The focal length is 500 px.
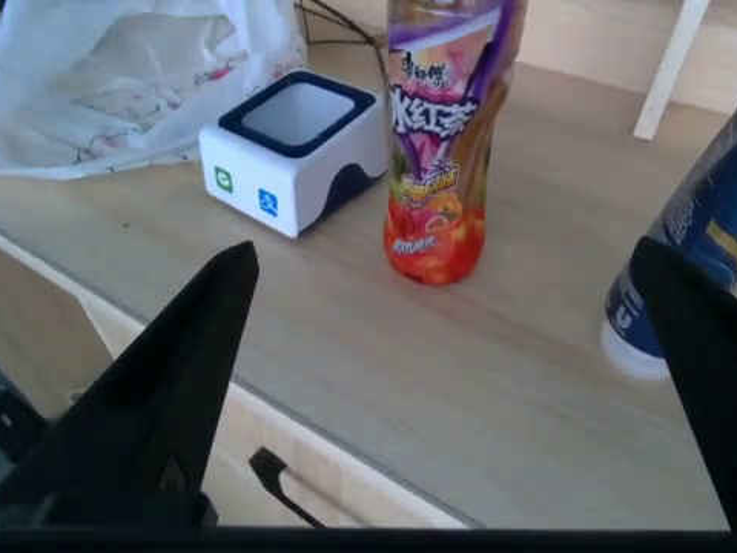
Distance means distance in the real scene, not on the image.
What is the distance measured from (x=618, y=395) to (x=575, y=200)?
176mm

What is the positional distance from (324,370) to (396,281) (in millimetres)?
80

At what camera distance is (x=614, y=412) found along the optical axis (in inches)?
10.08

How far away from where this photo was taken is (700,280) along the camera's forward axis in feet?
0.319

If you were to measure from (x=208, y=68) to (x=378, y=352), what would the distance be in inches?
16.98

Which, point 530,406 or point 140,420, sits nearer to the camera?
point 140,420

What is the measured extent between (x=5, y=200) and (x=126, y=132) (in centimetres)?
10.9

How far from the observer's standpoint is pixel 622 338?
25.0 cm

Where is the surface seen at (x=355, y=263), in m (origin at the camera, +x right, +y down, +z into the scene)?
(-0.008, -0.009, 0.344)

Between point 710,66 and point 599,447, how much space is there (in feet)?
1.341

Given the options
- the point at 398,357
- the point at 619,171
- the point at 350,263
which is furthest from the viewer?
the point at 619,171

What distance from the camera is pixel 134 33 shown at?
584mm

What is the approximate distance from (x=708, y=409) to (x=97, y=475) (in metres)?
0.101

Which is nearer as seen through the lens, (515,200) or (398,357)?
(398,357)

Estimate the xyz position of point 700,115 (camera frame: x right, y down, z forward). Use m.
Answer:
(0.326, -0.158, 0.461)

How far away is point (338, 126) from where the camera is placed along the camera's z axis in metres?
0.352

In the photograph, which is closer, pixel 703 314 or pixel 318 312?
pixel 703 314

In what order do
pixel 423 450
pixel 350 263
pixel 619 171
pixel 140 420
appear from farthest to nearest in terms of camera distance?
pixel 619 171 → pixel 350 263 → pixel 423 450 → pixel 140 420

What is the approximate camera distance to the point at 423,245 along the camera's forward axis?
0.302 m

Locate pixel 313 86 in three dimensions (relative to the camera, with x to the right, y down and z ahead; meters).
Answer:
(-0.041, -0.147, 0.391)

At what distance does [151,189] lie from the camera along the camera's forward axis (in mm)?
410

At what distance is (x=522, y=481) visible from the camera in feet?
0.776

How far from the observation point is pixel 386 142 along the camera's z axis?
15.43 inches
